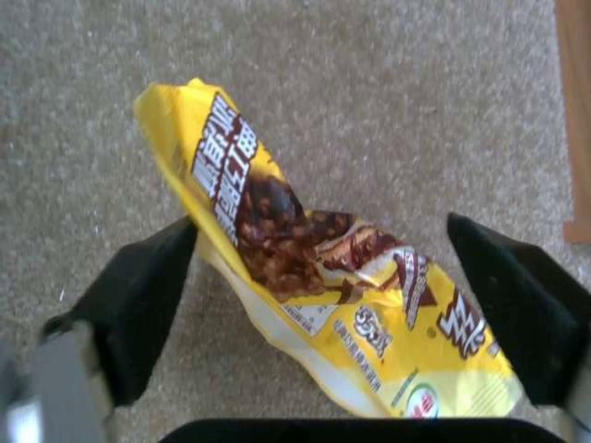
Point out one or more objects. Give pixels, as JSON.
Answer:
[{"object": "yellow snack wrapper", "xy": [321, 271]}]

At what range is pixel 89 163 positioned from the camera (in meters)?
0.142

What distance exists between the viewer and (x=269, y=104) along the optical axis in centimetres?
16.8

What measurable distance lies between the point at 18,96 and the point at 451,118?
9.54 inches

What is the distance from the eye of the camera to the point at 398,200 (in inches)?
7.43

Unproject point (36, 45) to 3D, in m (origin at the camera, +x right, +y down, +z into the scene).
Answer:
(-0.120, -0.061, 0.138)

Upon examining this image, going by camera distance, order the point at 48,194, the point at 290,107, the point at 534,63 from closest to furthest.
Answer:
1. the point at 48,194
2. the point at 290,107
3. the point at 534,63

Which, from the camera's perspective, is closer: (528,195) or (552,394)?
(552,394)

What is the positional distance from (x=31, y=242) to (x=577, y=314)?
196 millimetres

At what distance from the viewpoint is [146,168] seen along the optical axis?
0.487ft

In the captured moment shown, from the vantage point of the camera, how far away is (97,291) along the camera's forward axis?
0.077 metres

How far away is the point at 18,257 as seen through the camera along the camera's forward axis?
132 millimetres

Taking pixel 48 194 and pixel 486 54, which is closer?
pixel 48 194

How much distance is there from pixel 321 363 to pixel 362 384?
0.91 inches

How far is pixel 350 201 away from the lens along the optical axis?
17.9 centimetres

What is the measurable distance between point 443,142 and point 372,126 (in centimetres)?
5.4

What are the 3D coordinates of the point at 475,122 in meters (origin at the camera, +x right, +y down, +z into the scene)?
(0.127, -0.052, 0.211)

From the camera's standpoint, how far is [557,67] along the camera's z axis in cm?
23.9
